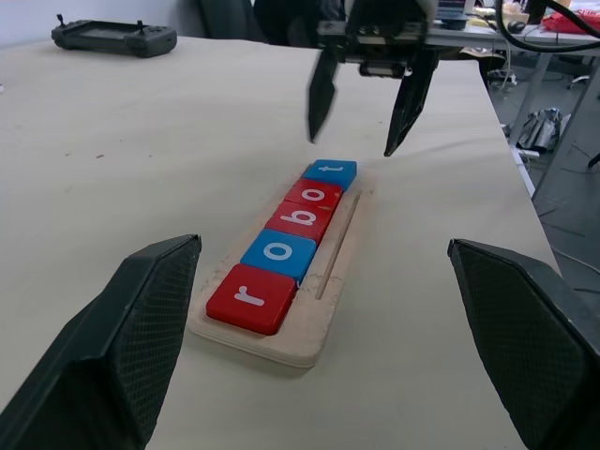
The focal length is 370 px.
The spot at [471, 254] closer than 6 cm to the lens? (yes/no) no
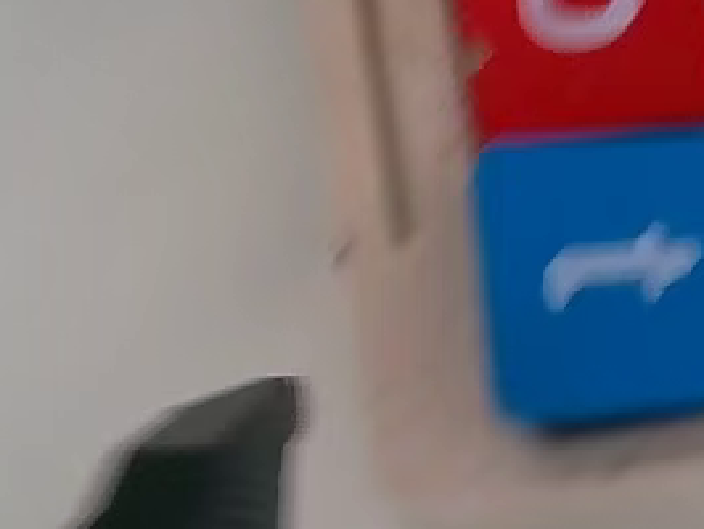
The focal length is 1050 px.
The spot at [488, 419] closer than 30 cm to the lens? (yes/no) yes
